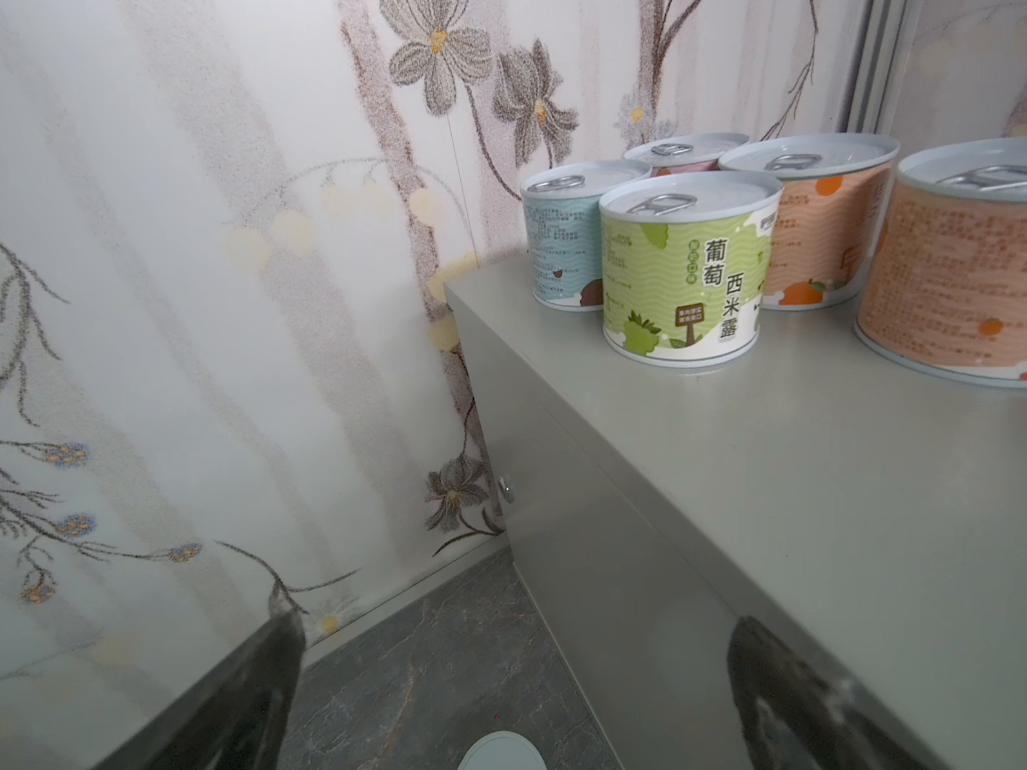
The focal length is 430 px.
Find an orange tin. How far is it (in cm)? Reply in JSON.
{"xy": [994, 264], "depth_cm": 13.9}
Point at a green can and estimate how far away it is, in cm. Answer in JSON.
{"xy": [684, 227], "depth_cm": 16.5}
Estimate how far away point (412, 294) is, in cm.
43.0
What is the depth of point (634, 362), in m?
0.204
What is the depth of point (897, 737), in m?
0.088
